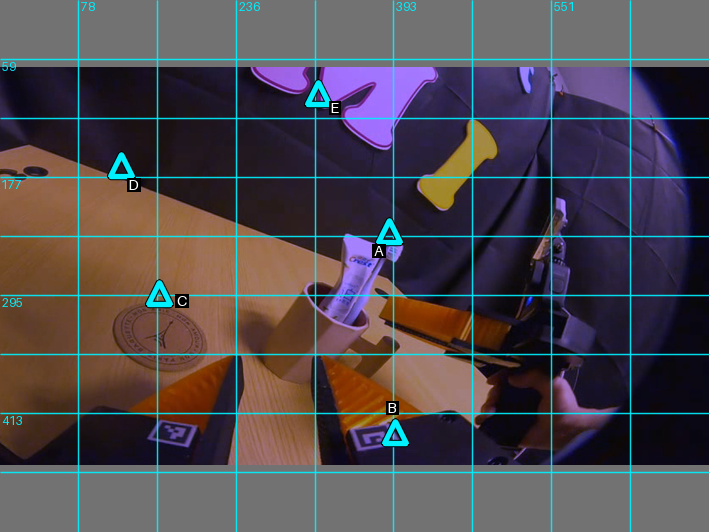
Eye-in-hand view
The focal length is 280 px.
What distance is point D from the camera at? about 0.349 meters
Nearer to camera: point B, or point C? point B
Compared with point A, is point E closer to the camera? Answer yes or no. yes
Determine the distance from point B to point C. about 0.282 meters
